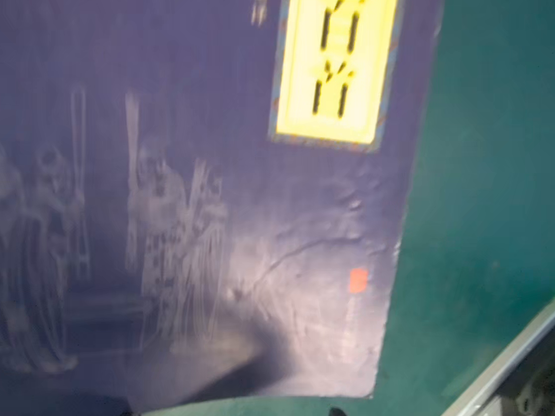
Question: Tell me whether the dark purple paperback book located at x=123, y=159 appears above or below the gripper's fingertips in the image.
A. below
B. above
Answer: B. above

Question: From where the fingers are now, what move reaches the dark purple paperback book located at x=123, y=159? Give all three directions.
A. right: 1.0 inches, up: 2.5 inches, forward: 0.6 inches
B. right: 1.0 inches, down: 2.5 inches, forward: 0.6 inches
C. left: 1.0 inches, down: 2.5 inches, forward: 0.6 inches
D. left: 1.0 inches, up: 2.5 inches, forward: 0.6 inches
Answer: D. left: 1.0 inches, up: 2.5 inches, forward: 0.6 inches

